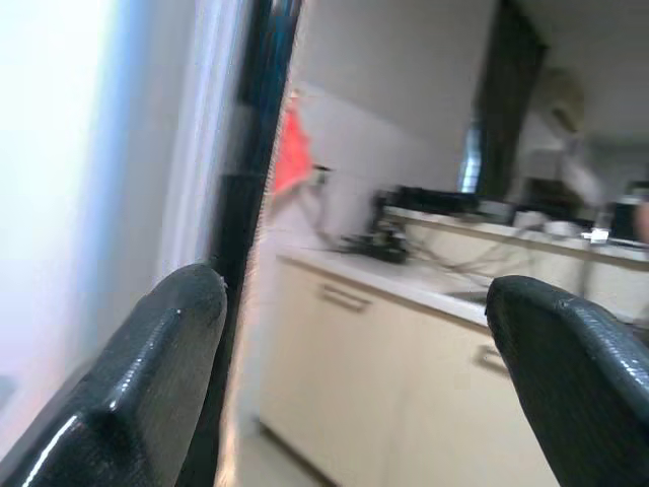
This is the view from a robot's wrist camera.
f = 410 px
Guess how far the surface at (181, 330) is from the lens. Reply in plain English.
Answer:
Looks like 0.070 meters.
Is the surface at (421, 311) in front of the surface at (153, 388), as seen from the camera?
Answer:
No.
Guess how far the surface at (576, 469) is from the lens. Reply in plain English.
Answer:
Maybe 0.071 meters.
